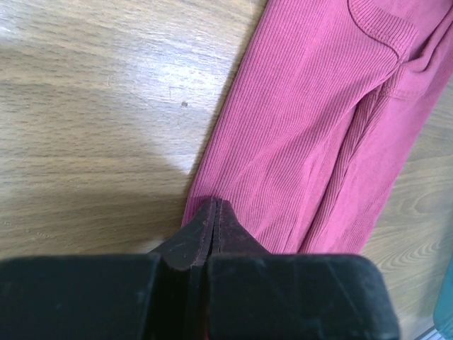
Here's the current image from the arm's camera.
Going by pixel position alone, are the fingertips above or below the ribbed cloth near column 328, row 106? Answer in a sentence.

The fingertips appear below the ribbed cloth near column 328, row 106 in the picture.

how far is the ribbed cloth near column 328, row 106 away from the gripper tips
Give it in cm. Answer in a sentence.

From the fingertips, the distance to the ribbed cloth comes to 9 cm.

